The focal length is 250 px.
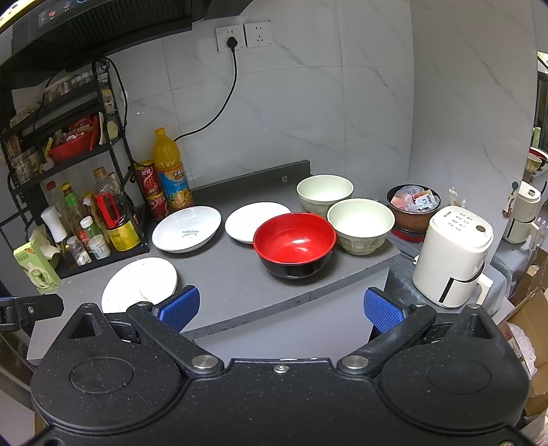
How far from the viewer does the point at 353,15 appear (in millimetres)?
636

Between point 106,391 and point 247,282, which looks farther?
point 247,282

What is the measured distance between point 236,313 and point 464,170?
3.074 ft

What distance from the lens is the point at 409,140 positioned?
1.00 m

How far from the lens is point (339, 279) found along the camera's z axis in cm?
49.0

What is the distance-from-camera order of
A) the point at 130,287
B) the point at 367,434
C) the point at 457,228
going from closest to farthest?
the point at 367,434 < the point at 130,287 < the point at 457,228

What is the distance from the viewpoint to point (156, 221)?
2.450 feet

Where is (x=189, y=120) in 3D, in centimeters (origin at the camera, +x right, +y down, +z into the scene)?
(-27.1, -31.5, 67.8)

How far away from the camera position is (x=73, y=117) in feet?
1.64

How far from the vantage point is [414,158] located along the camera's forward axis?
102.4 centimetres

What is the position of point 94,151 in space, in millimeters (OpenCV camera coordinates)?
(-446, -182, 474)

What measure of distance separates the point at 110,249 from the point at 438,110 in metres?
1.25

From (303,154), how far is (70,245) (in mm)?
806

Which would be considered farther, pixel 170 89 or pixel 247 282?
pixel 170 89

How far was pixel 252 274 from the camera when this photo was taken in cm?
52.5

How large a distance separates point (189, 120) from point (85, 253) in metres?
0.50

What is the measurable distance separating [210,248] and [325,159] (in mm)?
541

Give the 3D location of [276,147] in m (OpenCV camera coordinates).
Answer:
(-0.013, -0.266, 0.820)

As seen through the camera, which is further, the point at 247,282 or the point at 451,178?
the point at 451,178

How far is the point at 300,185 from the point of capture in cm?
67.2

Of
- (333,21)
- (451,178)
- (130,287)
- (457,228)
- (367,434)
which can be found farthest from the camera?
(451,178)

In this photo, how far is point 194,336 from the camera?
0.43 metres

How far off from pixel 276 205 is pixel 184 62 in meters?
0.50
